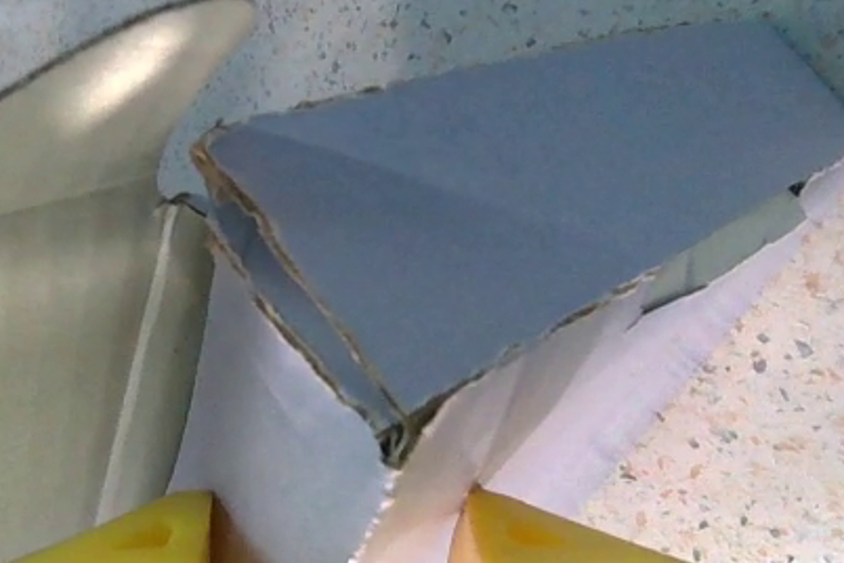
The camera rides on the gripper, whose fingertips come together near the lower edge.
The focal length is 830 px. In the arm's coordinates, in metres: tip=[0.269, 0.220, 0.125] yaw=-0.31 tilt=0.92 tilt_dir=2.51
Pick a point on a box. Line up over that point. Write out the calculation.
Box: at (481, 263)
Going straight down, the gripper lands at: (792, 330)
Gap right in the image ≈ 0.016 m (measured parallel to the ground, though from here the point appears left of the landing spot)
Gap up in the image ≈ 0.035 m
Image right, in the arm's axes = (cos(yaw), sin(yaw)) = (cos(-0.31), sin(-0.31)) = (0.952, -0.305)
Image up, in the arm's axes = (-sin(yaw), cos(yaw)) = (0.305, 0.952)
Move = gap right · image right + gap up · image up = 0.016 · (0.952, -0.305) + 0.035 · (0.305, 0.952) = (0.026, 0.028) m
Target = tip + move = (0.269, 0.220) + (0.026, 0.028) = (0.295, 0.248) m
Length of the move = √(0.026² + 0.028²) = 0.038 m
Lined up before moving (within 0.02 m)? 0.038 ≥ 0.02, so no
